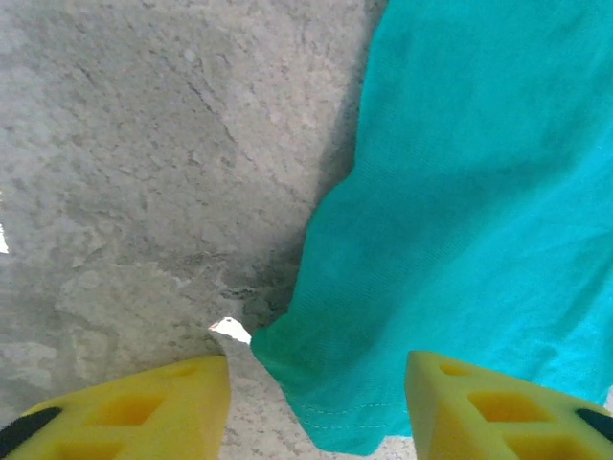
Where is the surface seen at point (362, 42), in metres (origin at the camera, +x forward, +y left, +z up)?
(0.077, -0.011, 0.039)

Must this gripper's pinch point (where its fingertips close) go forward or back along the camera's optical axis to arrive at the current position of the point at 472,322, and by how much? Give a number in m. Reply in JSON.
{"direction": "forward", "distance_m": 0.026}

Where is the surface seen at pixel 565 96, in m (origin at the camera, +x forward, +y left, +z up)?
(0.100, -0.069, 0.036)

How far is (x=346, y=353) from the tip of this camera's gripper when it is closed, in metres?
0.009

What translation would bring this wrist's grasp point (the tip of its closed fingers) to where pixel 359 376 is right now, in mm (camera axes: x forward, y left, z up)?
(8, -12, -4)

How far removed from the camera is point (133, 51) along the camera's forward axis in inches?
2.48

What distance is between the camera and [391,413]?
114mm

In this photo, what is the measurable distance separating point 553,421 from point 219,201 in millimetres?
71

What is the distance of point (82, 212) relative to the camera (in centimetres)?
6.8

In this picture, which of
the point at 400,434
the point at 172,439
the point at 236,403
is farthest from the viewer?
the point at 400,434

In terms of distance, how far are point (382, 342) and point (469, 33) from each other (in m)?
0.079

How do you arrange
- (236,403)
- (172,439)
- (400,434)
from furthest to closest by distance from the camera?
1. (400,434)
2. (236,403)
3. (172,439)

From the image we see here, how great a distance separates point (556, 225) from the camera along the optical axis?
118mm

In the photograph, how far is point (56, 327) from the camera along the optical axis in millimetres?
74

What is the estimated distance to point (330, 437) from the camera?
10.8cm

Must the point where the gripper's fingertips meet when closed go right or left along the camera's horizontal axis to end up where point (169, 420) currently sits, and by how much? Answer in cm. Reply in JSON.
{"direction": "left", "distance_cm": 2.5}

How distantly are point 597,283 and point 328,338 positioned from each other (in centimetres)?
10.3

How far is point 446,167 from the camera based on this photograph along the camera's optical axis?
94 mm

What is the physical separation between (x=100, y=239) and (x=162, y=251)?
1.2cm

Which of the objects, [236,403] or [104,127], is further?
[236,403]

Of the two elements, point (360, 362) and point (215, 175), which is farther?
point (360, 362)

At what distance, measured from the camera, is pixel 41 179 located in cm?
6.4

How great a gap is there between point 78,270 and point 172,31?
0.156 ft

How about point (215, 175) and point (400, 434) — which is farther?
point (400, 434)

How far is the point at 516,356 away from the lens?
131 mm

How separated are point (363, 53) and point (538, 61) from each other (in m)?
0.050

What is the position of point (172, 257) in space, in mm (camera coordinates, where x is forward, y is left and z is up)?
(78, 29, -6)
